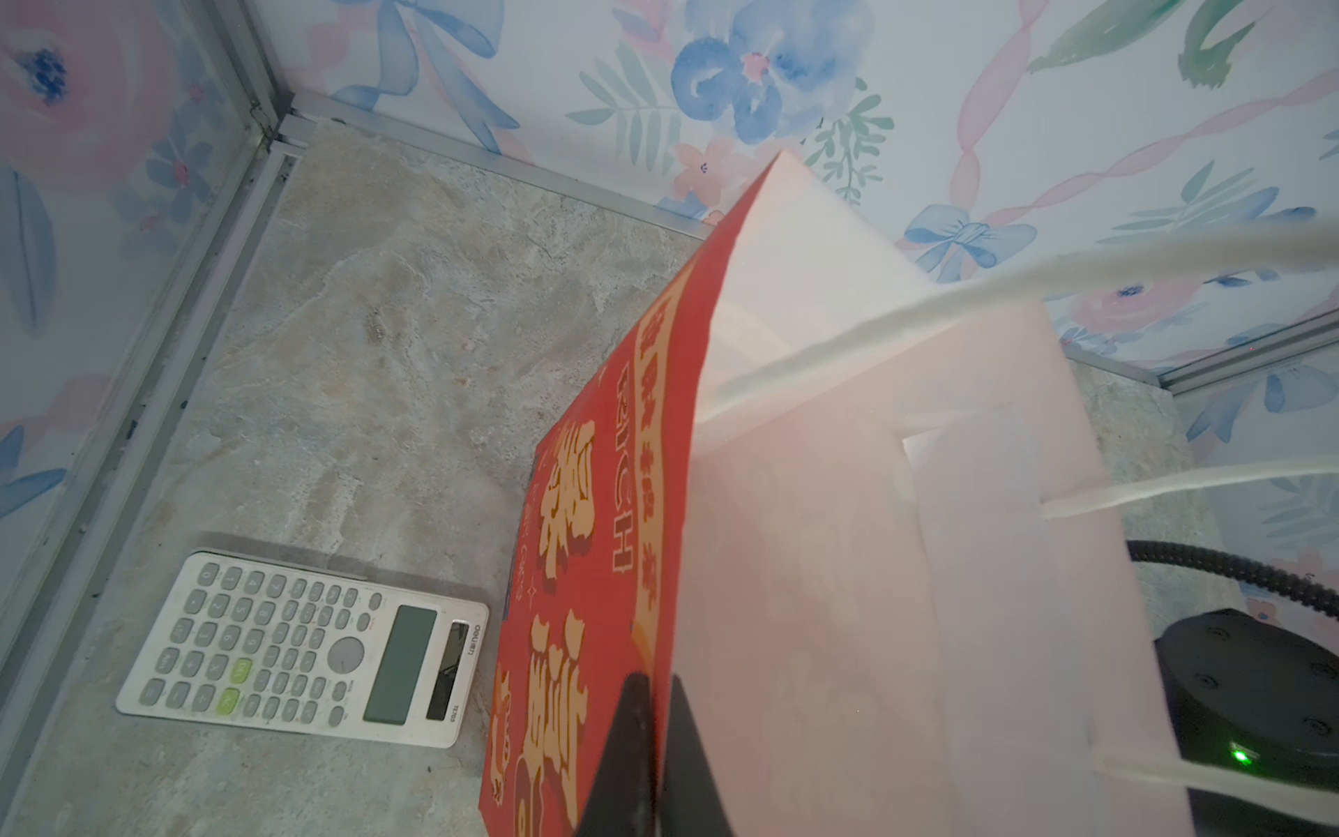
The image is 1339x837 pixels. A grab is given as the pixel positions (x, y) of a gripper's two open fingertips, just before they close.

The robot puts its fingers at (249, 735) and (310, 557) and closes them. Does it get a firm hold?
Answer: Yes

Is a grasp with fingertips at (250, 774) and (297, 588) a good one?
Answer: No

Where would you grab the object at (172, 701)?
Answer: [[299, 741], [362, 567]]

